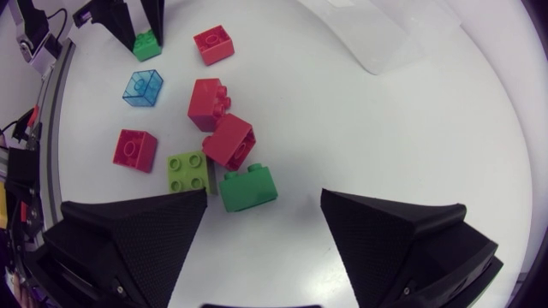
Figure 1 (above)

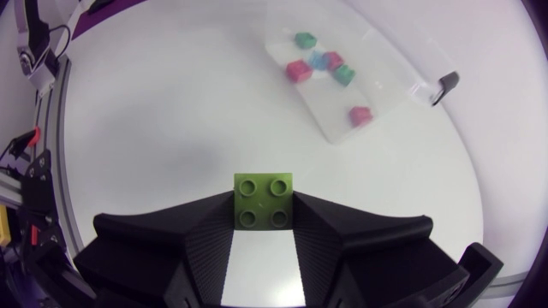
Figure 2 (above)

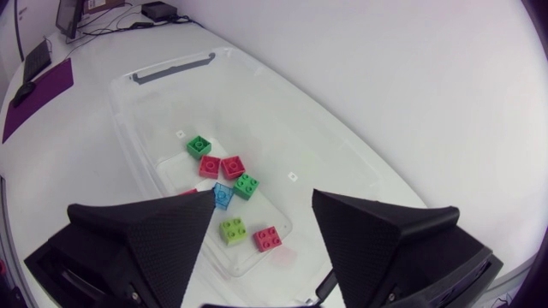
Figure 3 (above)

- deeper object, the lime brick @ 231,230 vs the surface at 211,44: The surface at 211,44.
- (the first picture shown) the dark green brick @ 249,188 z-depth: 11.4 cm.
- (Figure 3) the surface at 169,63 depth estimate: 20.9 cm.
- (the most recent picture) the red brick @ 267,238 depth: 26.4 cm.
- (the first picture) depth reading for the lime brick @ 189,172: 12.8 cm.
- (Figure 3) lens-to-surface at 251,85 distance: 26.4 cm.
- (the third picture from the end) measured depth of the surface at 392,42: 18.7 cm.
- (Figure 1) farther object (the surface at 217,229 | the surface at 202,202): The surface at 217,229.
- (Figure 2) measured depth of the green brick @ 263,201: 10.0 cm.
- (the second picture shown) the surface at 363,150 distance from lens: 28.4 cm.
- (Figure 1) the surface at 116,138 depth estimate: 16.0 cm.
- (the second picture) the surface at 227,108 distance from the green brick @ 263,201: 19.8 cm.
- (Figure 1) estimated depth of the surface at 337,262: 12.0 cm.
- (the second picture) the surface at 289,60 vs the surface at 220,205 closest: The surface at 220,205.
